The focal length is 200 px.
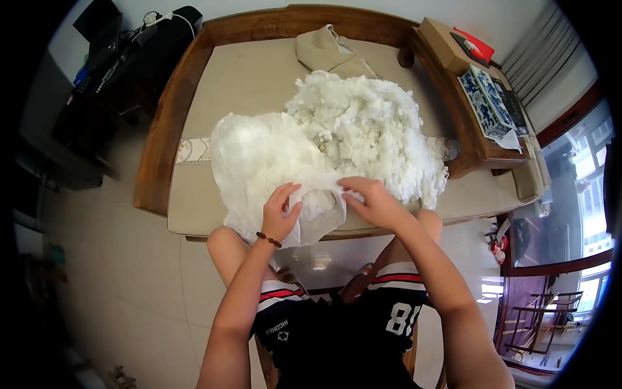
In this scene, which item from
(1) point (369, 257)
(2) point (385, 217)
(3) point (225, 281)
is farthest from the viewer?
(1) point (369, 257)

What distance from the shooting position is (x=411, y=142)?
19.42 inches

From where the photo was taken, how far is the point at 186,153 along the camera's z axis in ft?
1.914

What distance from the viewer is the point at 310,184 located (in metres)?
0.480

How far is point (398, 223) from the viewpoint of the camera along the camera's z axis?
1.128ft

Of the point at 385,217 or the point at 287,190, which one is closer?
the point at 385,217

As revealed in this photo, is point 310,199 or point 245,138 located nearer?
point 245,138

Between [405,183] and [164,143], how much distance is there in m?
0.740

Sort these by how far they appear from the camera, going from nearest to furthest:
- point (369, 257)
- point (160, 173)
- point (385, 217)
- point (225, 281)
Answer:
point (385, 217) < point (225, 281) < point (160, 173) < point (369, 257)

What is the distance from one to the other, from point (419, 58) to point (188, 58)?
3.248 feet

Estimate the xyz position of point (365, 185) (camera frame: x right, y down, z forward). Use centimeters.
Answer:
(9.2, -0.8, 36.6)

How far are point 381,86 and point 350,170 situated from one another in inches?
9.22

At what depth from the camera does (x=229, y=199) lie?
1.666ft

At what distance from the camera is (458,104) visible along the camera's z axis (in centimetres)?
50.2

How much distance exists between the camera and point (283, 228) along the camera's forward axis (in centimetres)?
44.9

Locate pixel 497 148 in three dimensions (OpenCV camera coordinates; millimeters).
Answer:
(608, -140, 443)

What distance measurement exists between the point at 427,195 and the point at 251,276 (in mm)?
540

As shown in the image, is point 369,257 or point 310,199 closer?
point 310,199

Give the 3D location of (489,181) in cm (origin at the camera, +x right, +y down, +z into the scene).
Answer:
(80.6, -3.9, 66.3)

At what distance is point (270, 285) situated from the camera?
1.457ft

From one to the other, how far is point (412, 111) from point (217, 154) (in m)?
0.541

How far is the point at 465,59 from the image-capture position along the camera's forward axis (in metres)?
0.446

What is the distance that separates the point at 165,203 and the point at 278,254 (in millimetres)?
712
